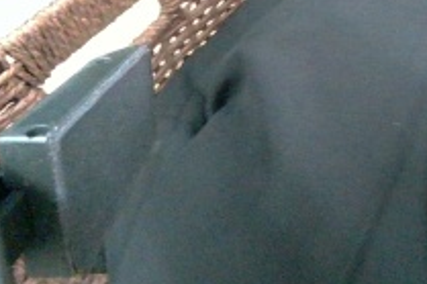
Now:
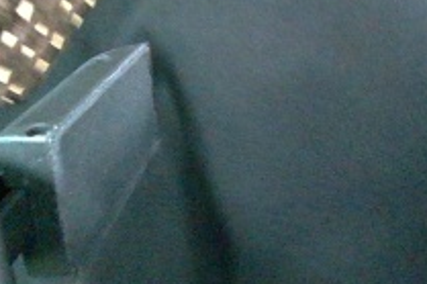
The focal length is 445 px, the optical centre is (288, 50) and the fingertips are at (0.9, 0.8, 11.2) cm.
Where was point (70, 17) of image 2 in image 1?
[178, 59]
